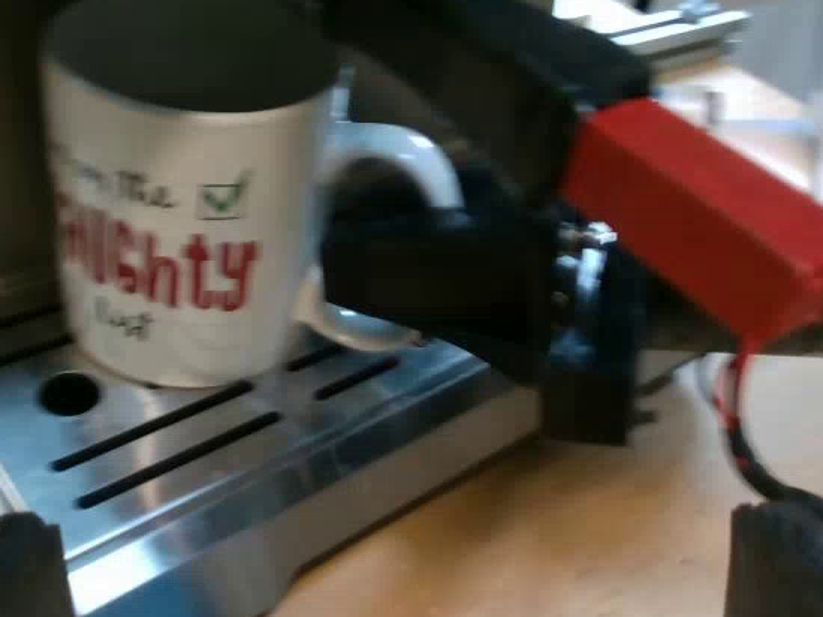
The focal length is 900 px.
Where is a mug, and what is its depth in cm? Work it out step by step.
Position in the image: (193, 169)
Edges: (55, 196), (449, 164)
Size in pixels = sqrt((449 - 55)**2 + (196 - 164)**2) = 395 px
Real size ~ 10.9 cm
Distance = focal length * real size / size in pixels = 900 * 10.9 / 395 = 24.8 cm
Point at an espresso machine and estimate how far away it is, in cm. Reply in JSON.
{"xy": [189, 500], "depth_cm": 25.3}
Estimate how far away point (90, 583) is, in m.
0.231
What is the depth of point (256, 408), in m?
0.281
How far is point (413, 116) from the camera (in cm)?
38.0
